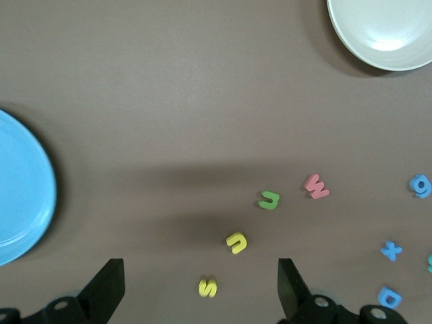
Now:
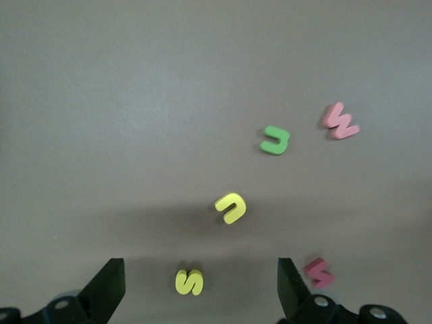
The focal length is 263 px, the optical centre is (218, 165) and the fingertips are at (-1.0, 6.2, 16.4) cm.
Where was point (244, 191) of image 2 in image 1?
[246, 231]
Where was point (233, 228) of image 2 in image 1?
[238, 256]
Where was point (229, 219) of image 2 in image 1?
[235, 251]
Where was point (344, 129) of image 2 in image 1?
[318, 192]
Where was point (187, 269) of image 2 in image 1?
[207, 279]
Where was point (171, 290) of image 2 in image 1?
[196, 293]
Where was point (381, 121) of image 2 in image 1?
[345, 186]
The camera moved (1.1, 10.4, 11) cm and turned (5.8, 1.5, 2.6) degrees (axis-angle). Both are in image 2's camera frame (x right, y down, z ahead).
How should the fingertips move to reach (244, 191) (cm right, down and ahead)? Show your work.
Same point in image 1: (246, 231)
Lens distortion: small
Without the rotation = (246, 231) rotated by (-5.8, -1.5, -2.6) degrees = (243, 259)
Disparity in y = 259 - 191 = 68 px
Pixels from centre = 259 - 165 = 94 px
Depth = (focal length · move down - pixels from centre · move ahead) / disparity = (263 · 10.4 - 94 · 11) / 68 = (2735.2 - 1034) / 68 = 1701.2 / 68 = 25.0 cm
Right of the camera = (x - centre x) · depth / focal length = (244 - 218) · 25.0 / 263 = 2.5 cm
Down from the camera = (y - centre y) · depth / focal length = (191 - 165) · 25.0 / 263 = 2.5 cm
Offset = (right, down, depth) - fingertips = (2.5, 2.5, 25.0) - (-1.0, 6.2, 16.4) = (3.5, -3.7, 8.6) cm
Between the fingers? no
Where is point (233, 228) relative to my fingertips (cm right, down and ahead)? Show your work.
Same point in image 1: (238, 256)
Lens distortion: small
Without the rotation = (238, 256) rotated by (-5.8, -1.5, -2.6) degrees = (237, 286)
Disparity in y = 286 - 228 = 58 px
Pixels from centre = 286 - 165 = 121 px
Depth = (focal length · move down - pixels from centre · move ahead) / disparity = (263 · 10.4 - 121 · 11) / 58 = (2735.2 - 1331) / 58 = 1404.2 / 58 = 24.2 cm
Right of the camera = (x - centre x) · depth / focal length = (233 - 218) · 24.2 / 263 = 1.4 cm
Down from the camera = (y - centre y) · depth / focal length = (228 - 165) · 24.2 / 263 = 5.8 cm
Offset = (right, down, depth) - fingertips = (1.4, 5.8, 24.2) - (-1.0, 6.2, 16.4) = (2.4, -0.4, 7.8) cm
Between the fingers? no
